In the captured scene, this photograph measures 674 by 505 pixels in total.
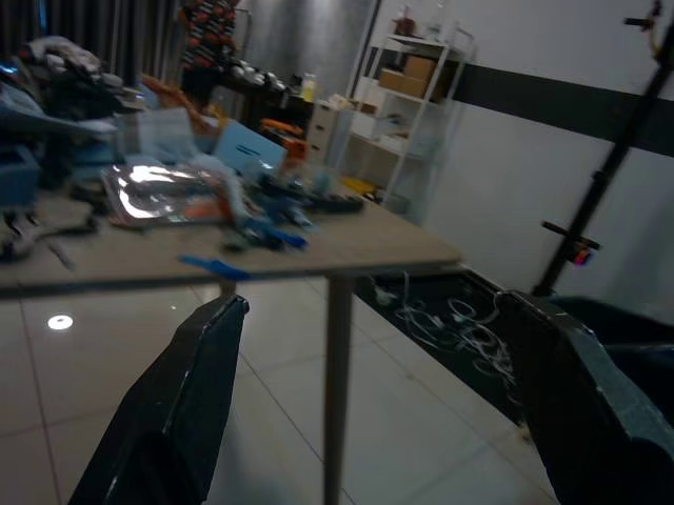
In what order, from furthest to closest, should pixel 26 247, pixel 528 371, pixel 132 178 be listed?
1. pixel 132 178
2. pixel 26 247
3. pixel 528 371

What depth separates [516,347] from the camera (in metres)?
0.10

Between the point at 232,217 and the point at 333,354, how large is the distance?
0.35 meters

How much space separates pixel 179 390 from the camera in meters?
0.07

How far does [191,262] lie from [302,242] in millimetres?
155

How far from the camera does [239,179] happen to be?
612mm

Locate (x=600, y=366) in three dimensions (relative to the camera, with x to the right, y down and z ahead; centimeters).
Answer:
(4.6, 2.0, 7.5)

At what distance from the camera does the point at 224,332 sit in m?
0.09

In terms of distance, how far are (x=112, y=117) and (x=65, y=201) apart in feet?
0.84

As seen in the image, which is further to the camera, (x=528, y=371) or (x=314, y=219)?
(x=314, y=219)

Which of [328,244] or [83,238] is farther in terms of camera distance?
[328,244]

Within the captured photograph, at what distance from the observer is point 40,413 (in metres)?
0.98

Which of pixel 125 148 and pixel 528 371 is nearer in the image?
pixel 528 371

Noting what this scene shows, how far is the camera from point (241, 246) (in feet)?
1.62

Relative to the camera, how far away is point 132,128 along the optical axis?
2.053 feet

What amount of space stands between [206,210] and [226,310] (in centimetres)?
46.2

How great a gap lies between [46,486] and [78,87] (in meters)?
0.77

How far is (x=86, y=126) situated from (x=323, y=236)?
1.096 ft

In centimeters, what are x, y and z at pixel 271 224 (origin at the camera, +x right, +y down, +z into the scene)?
(-9.2, -3.8, 56.9)

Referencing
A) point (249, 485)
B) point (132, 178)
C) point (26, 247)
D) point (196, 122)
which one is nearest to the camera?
point (26, 247)

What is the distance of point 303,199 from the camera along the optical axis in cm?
64.8

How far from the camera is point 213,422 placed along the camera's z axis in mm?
81

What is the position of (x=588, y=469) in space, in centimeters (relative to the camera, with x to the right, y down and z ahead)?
(4.1, 3.6, 7.0)
